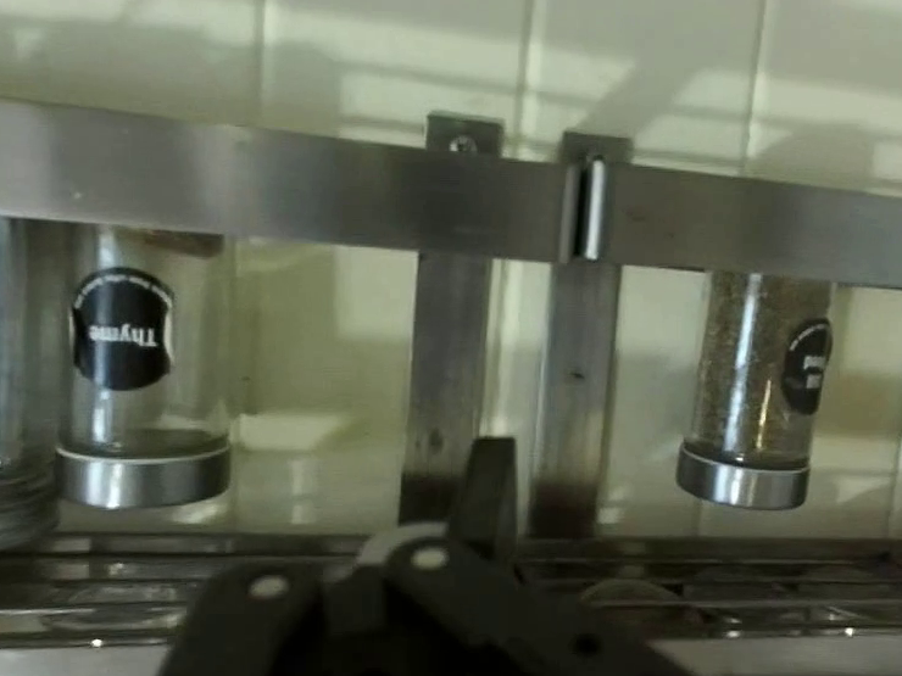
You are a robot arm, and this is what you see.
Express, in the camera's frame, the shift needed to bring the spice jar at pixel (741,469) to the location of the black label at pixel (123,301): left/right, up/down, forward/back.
Left 167 millimetres, up 49 millimetres, back 57 millimetres.
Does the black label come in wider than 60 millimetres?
No.
